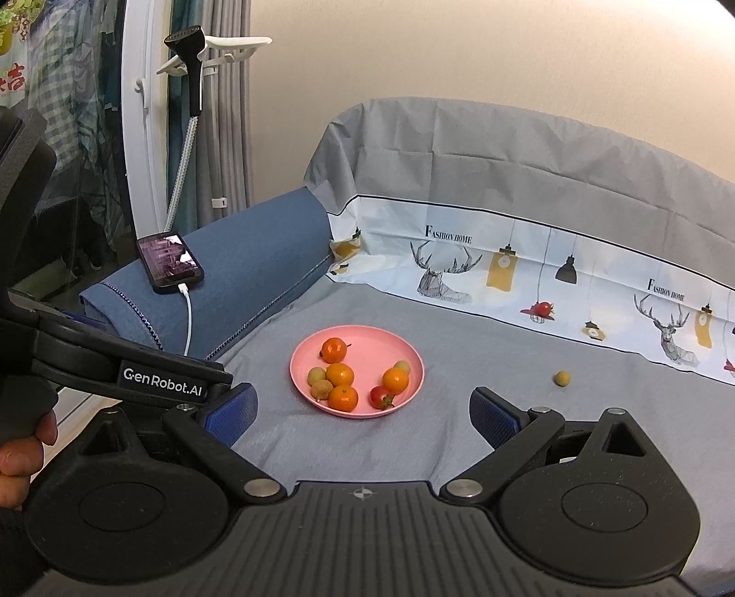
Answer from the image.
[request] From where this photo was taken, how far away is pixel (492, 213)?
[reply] 747 millimetres
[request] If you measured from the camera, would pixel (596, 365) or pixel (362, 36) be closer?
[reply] pixel (596, 365)
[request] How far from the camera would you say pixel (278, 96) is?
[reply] 1008 millimetres
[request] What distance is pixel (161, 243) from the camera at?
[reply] 485 millimetres
